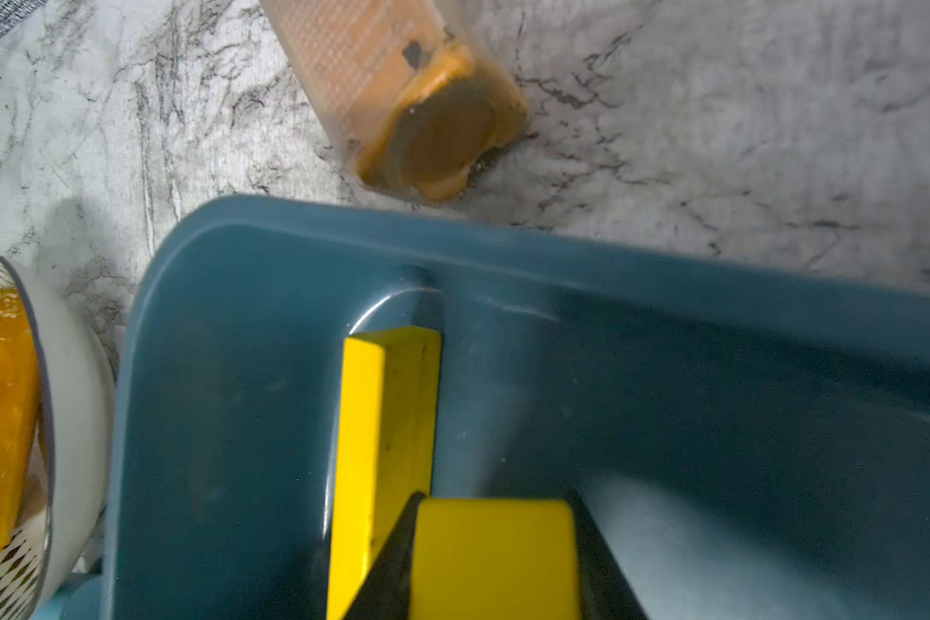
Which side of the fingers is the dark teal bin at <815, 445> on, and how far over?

6.9 cm to the right.

